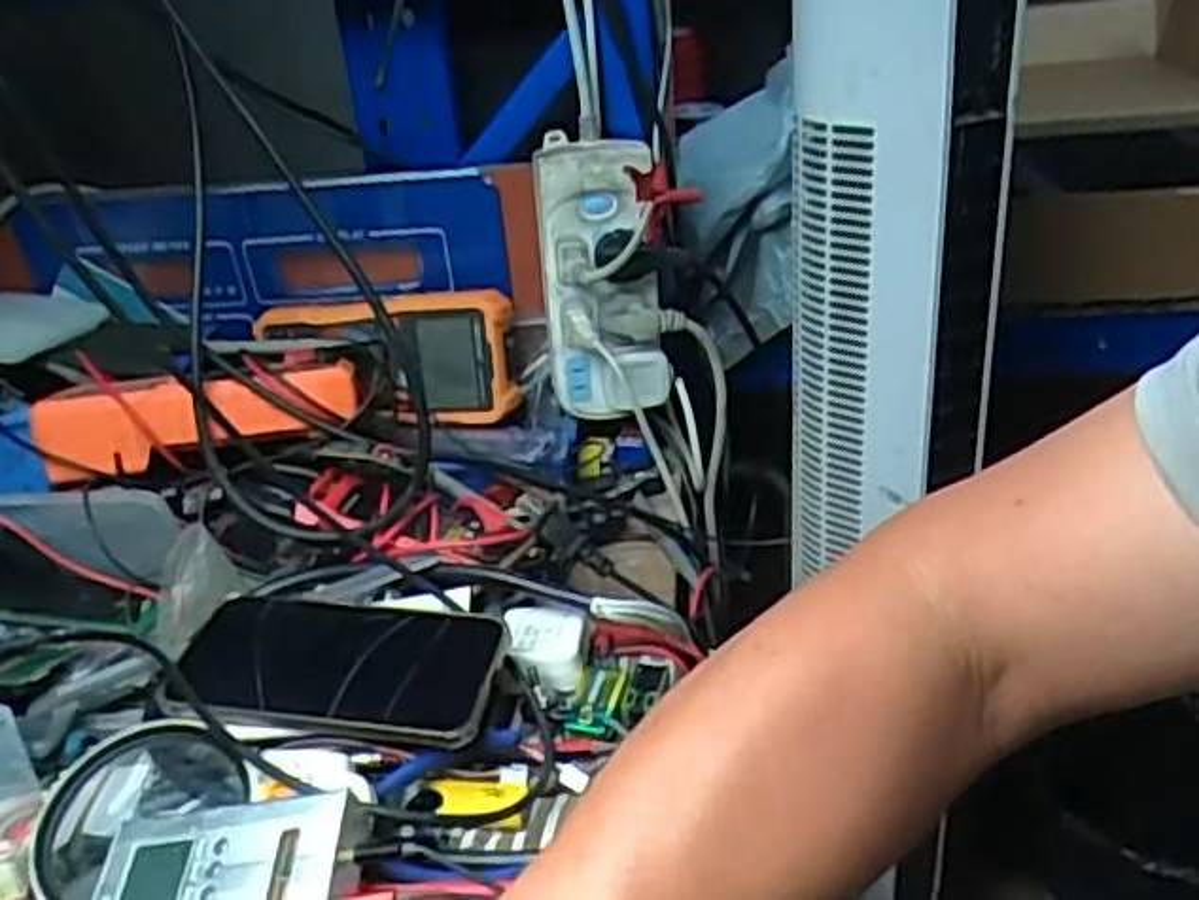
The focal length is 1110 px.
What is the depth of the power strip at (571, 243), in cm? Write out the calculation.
Edge pixels: (588, 140), (616, 418)
Physical size ≈ 18.6 cm
Apparent size = √((616 − 588)² + (418 − 140)²) = 279 px
Distance from the camera = focal length × physical size ÷ apparent size = 1110 × 18.6 ÷ 279 = 74.0 cm
